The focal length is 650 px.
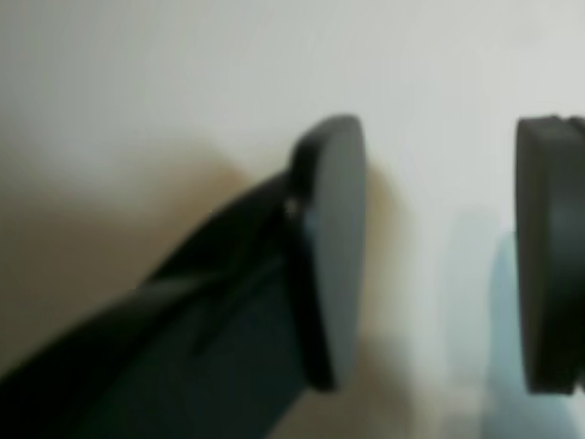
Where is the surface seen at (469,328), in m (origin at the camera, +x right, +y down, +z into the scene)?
(0.049, 0.030, 0.176)

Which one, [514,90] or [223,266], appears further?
[514,90]

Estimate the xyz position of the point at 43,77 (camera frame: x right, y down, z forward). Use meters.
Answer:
(-0.097, -0.058, 0.293)

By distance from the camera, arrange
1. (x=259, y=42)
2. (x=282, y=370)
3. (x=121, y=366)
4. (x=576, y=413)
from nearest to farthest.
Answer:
(x=121, y=366)
(x=282, y=370)
(x=576, y=413)
(x=259, y=42)

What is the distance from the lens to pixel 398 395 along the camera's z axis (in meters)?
0.188

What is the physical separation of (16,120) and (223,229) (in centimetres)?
23.3

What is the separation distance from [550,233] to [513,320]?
92mm

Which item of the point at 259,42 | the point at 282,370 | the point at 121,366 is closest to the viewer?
the point at 121,366

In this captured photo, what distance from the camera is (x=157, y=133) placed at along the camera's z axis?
253mm

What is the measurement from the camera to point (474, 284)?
176 mm

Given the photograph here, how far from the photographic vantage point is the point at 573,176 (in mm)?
84

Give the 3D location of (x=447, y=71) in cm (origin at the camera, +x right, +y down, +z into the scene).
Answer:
(4.5, -4.3, 18.5)

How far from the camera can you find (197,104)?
0.243 m

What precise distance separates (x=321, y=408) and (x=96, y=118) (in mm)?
144

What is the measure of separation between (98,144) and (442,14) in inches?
5.72

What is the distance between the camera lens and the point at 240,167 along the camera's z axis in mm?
229

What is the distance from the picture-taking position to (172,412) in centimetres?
7.4

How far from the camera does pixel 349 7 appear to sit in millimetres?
207

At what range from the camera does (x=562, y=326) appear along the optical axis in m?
0.086

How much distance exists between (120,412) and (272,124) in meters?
0.163

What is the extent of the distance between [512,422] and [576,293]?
97mm

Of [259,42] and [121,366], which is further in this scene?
[259,42]
